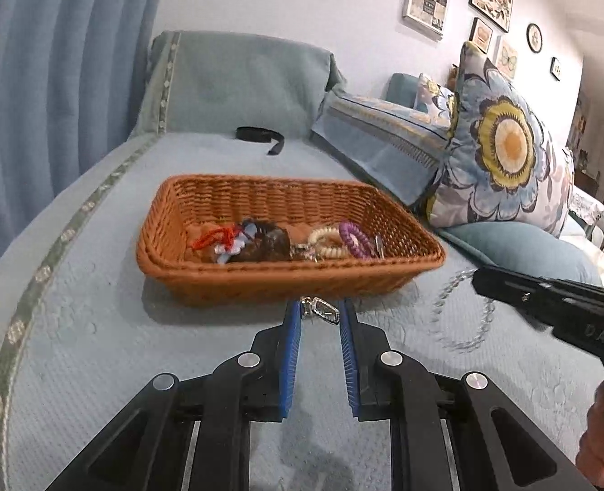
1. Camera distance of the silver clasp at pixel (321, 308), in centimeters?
I'd say 14.5cm.
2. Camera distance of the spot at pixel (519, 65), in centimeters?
I'd say 132.9cm.
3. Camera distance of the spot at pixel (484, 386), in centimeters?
I'd say 6.0cm.
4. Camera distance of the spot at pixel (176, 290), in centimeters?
I'd say 21.2cm.
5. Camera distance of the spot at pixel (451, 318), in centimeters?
I'd say 27.5cm.
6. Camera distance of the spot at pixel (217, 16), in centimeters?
I'd say 89.8cm.
